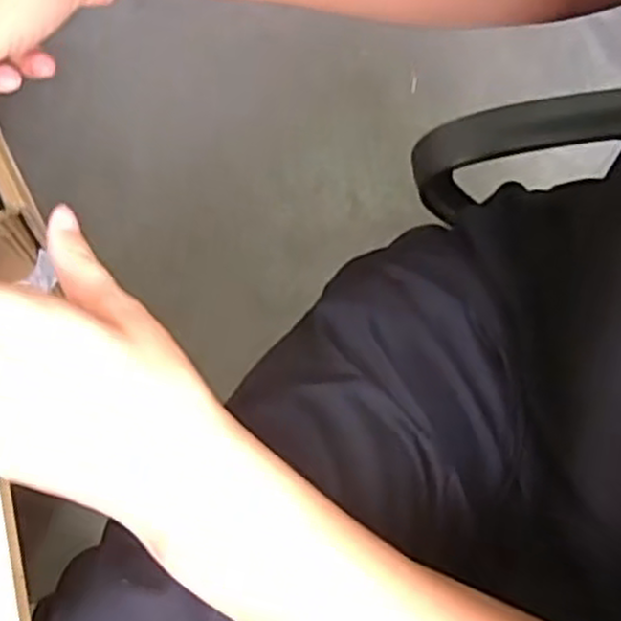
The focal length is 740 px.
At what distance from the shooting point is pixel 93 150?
114.8 centimetres

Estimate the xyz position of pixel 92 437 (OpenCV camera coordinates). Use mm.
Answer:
(-90, 52, 296)

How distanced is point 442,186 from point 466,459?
0.27 m

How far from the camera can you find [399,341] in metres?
0.48

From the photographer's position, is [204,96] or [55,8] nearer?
[55,8]

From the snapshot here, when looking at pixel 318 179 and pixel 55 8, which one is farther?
pixel 318 179

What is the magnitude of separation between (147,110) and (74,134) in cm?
12.7

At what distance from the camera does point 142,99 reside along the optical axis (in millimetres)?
1164

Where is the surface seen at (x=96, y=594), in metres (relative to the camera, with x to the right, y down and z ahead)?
(-0.106, 0.139, 0.357)

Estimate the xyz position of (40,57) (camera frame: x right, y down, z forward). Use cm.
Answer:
(-13.7, -12.8, 35.3)

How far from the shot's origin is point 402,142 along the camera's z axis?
1.26m

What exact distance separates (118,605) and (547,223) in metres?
0.39

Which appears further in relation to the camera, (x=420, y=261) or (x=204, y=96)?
(x=204, y=96)

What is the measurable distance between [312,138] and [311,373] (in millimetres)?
852

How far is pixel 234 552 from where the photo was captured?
307 mm

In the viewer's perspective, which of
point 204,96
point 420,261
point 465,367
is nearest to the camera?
point 465,367

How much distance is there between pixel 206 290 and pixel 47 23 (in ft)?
2.94

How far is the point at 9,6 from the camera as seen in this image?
0.991 feet

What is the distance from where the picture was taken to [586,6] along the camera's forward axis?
0.43 m

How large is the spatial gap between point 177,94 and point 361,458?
2.926 feet

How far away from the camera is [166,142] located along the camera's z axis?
1190 millimetres

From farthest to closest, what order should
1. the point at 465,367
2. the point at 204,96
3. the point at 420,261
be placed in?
the point at 204,96 > the point at 420,261 > the point at 465,367

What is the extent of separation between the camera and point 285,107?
1.23 metres
